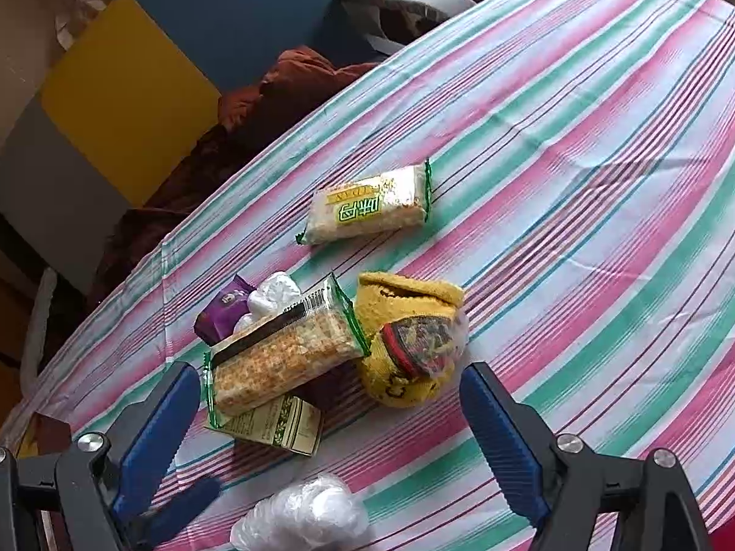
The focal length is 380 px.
[request] Which one's nearer, the brown cloth at (305, 80) or the cracker packet at (389, 201)?
[reply] It looks like the cracker packet is nearer.
[request] Which one is closer up, the white plastic bag at (301, 517) or the purple packet at (220, 317)?
[reply] The white plastic bag is in front.
[request] Tell me the actual length of the cracker packet at (389, 201). Answer in cm.
[reply] Roughly 9.9 cm.
